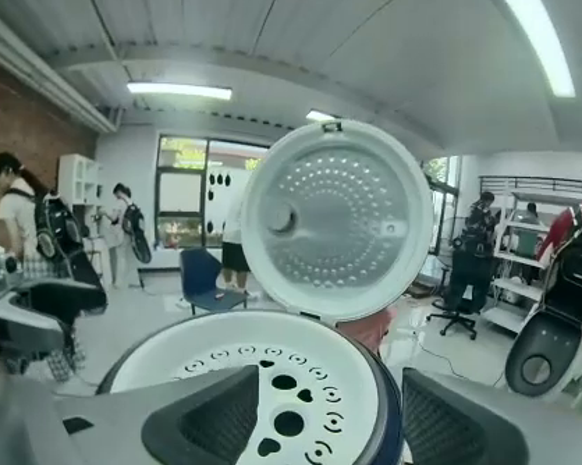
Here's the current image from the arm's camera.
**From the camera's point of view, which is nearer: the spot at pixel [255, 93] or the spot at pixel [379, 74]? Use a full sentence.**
From the camera's viewpoint, the closer of the spot at pixel [255, 93] and the spot at pixel [379, 74] is the spot at pixel [379, 74].

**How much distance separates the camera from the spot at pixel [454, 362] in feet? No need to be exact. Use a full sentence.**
The spot at pixel [454, 362] sits 4 ft from the camera.

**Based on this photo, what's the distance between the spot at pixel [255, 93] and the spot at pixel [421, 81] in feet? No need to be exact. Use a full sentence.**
The Euclidean distance from the spot at pixel [255, 93] to the spot at pixel [421, 81] measures 7 ft.

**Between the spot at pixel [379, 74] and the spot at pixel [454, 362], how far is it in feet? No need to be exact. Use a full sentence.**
The straight-line distance between the spot at pixel [454, 362] and the spot at pixel [379, 74] is 10 ft.

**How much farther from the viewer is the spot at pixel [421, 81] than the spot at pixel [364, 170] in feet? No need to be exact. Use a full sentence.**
The difference in camera distance, the spot at pixel [421, 81] minus the spot at pixel [364, 170], is 5 ft.

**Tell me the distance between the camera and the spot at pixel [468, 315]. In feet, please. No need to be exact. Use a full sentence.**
From where the picture was taken, the spot at pixel [468, 315] is about 6 ft away.

